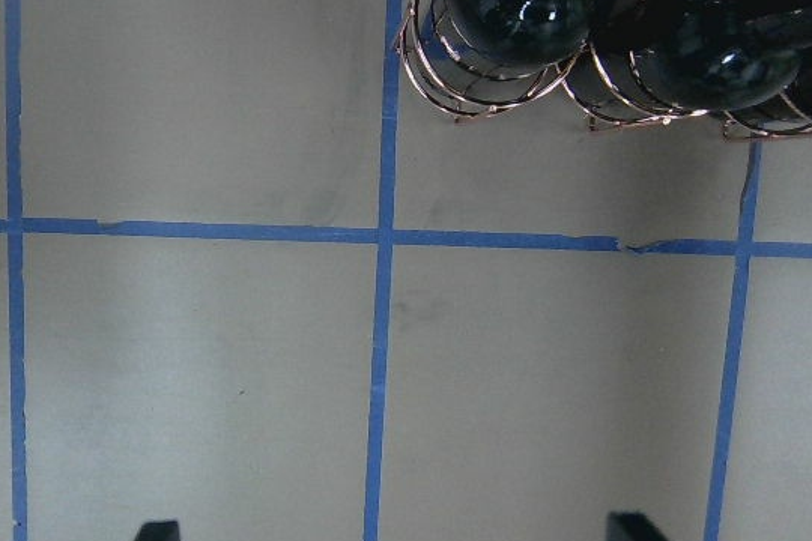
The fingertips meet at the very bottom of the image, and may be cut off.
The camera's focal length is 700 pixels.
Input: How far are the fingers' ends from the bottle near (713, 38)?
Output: ~9.5 in
